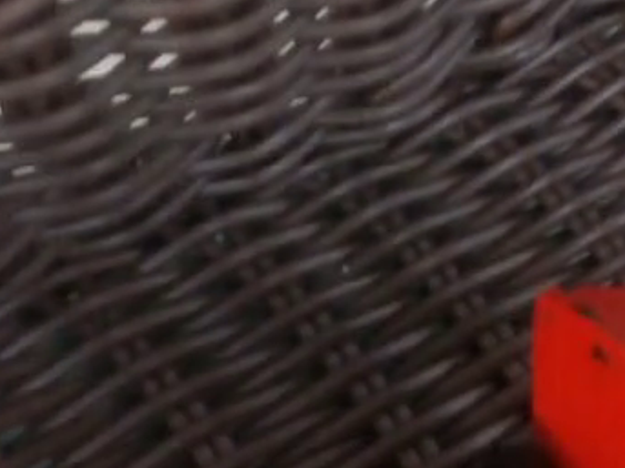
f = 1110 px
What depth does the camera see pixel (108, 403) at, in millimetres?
Maybe 145 mm.

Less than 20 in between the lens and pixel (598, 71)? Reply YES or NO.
YES.

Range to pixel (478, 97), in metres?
Around 0.169 m.

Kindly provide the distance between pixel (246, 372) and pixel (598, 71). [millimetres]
Looks like 74 mm.

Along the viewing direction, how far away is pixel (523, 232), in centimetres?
16.3 cm from the camera.

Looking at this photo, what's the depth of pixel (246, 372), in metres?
0.149 m.

